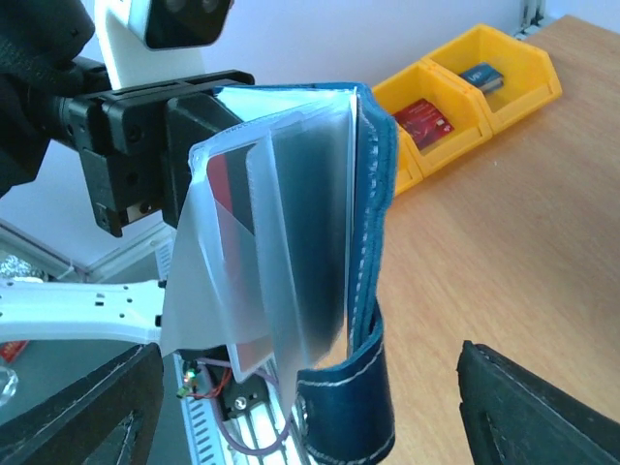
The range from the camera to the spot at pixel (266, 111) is 157 mm.
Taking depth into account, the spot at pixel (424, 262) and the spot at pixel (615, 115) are 347 mm apart.
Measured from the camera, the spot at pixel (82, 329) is 393 mm away.
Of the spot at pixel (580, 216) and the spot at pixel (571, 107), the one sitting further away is the spot at pixel (571, 107).
